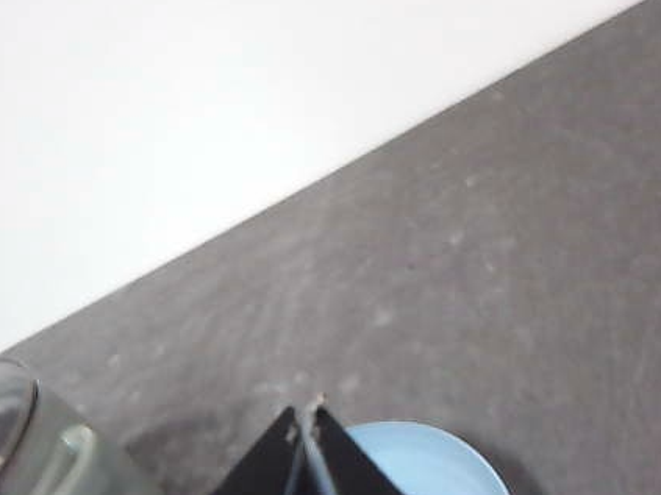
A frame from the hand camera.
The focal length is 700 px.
### i need the depth for the point at x=317, y=80
Answer in centimeters. Tell me briefly.
Approximately 78.1 cm.

### Pick the farther one: the point at x=316, y=8 or the grey tabletop located at x=543, y=230. Tell me briefly. (Use "absent" if it's out of view.)
The point at x=316, y=8 lies farther out.

